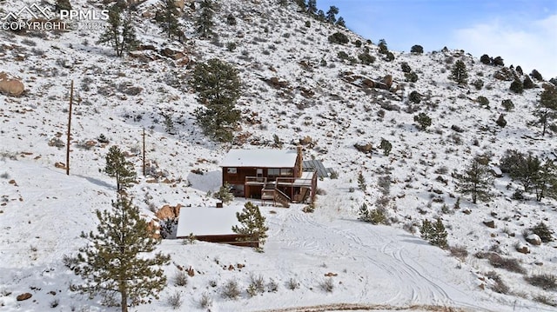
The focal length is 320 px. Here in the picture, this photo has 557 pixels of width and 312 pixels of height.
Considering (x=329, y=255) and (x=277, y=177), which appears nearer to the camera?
(x=329, y=255)

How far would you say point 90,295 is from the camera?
1252cm

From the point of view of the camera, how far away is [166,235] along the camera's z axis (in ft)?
68.1

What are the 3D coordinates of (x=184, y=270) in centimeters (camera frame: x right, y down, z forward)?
(-457, 556, 1537)

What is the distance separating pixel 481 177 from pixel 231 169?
27633 mm

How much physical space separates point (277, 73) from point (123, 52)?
2666 cm

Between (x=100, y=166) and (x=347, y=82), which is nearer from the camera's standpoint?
(x=100, y=166)

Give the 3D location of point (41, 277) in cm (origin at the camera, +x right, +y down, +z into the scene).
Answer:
(-957, 492, 1282)

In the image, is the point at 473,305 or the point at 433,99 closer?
the point at 473,305

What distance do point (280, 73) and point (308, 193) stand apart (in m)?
33.5

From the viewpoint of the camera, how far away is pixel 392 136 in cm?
4769

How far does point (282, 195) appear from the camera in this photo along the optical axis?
102 feet

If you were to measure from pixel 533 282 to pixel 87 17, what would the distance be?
75759 millimetres

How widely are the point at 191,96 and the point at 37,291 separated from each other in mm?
38270

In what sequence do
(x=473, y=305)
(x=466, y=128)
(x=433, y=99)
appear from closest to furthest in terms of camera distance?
1. (x=473, y=305)
2. (x=466, y=128)
3. (x=433, y=99)

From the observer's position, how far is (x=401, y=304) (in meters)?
14.1

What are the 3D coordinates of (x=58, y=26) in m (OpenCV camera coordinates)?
(-38.04, -22.45, 54.97)

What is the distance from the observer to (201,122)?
3959 cm

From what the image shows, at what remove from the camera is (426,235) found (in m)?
23.4

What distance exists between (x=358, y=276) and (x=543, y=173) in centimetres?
2975

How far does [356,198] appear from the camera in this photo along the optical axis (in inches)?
1223

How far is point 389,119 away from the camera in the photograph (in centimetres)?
5309

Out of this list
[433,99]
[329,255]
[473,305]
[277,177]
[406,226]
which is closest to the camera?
[473,305]
